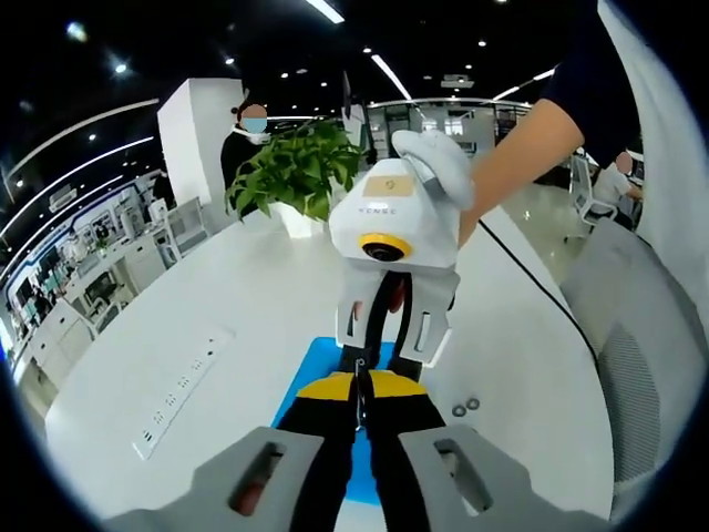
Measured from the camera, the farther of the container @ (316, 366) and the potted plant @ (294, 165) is the potted plant.
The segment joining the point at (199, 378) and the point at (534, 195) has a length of 492.6cm.
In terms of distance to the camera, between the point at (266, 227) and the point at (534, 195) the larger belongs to the point at (534, 195).
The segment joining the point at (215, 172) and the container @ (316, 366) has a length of 311.8cm.
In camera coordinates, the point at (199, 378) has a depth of 27.2cm.
